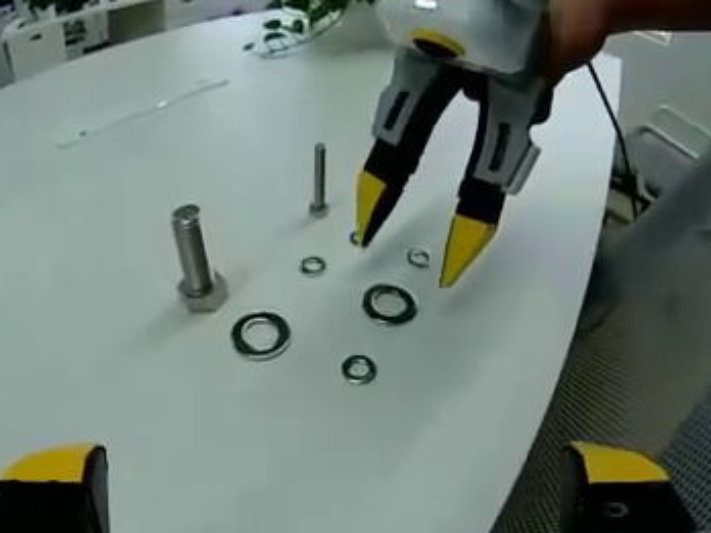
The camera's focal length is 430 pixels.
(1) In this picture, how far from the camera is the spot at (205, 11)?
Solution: 2.636 meters
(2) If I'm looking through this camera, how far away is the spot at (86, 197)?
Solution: 0.353 meters
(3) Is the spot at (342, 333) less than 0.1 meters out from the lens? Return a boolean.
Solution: False
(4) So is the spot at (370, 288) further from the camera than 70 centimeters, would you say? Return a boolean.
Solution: False
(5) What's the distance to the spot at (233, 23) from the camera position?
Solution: 1.108 meters
